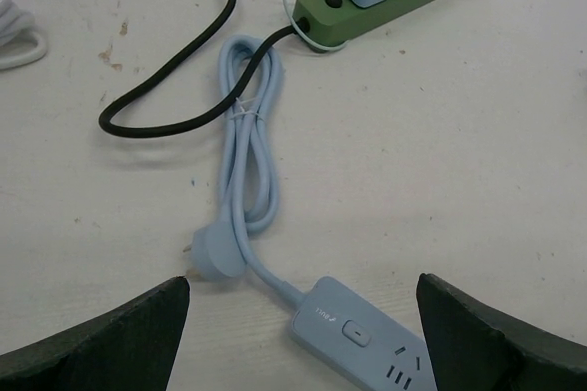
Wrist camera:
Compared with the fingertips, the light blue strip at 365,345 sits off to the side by three centimetres right.
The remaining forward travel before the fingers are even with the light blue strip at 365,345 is two centimetres.
